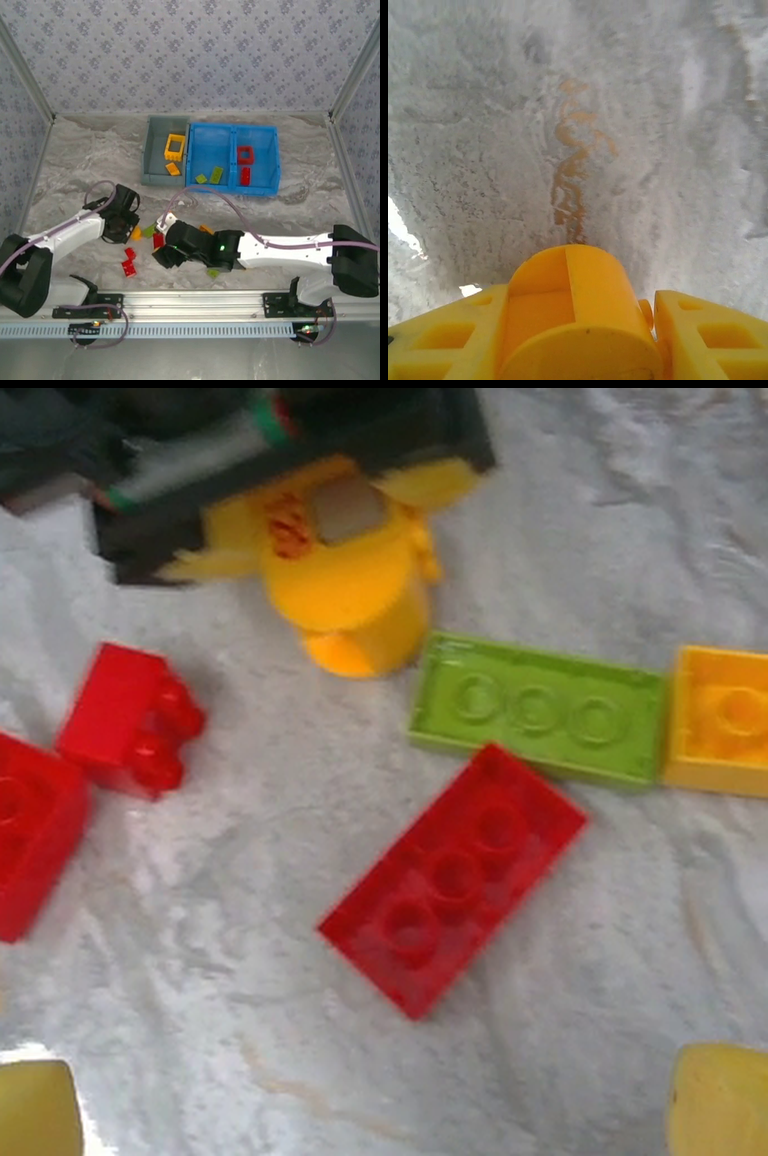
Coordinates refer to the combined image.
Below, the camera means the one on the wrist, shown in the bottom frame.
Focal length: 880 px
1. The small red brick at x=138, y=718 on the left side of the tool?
yes
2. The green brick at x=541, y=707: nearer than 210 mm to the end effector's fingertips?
yes
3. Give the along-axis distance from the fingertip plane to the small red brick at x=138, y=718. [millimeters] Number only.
133
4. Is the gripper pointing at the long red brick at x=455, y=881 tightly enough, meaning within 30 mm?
no
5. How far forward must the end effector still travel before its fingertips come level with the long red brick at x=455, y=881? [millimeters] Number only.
111
